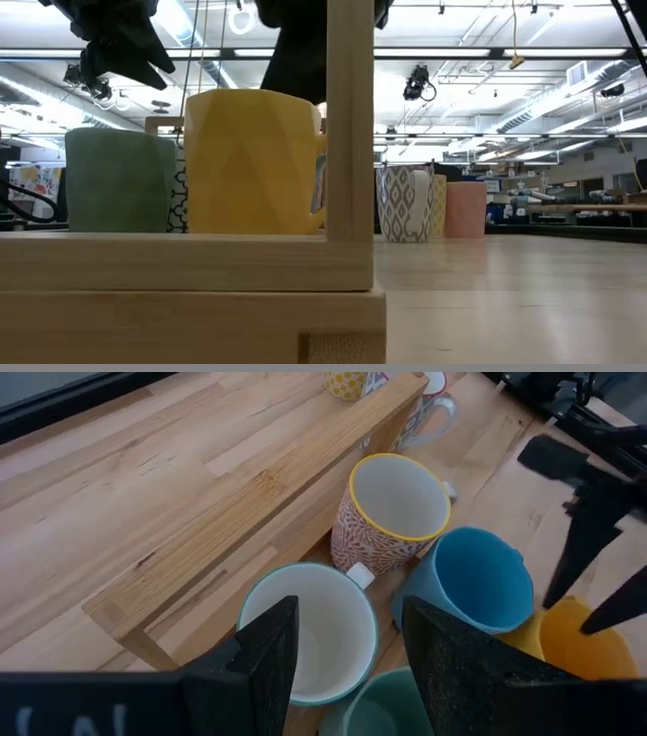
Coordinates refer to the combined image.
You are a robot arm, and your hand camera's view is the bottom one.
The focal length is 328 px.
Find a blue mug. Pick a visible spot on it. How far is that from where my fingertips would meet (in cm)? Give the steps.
Where the fingertips would meet: pixel (356, 614), depth: about 11.0 cm
Blue mug: pixel (475, 580), depth: about 29.8 cm
Forward = object depth - fingertip depth = 29.8 - 11.0 = 18.8 cm
Right of the fingertips: about 12.7 cm
Down from the fingertips: about 0.1 cm
Straight-line distance = sqrt(forward^2 + right^2 + down^2) = sqrt(18.8^2 + 12.7^2 + 0.1^2) = 22.7 cm
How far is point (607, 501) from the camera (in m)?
0.20
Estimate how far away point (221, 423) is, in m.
0.39
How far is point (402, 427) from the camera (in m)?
0.27
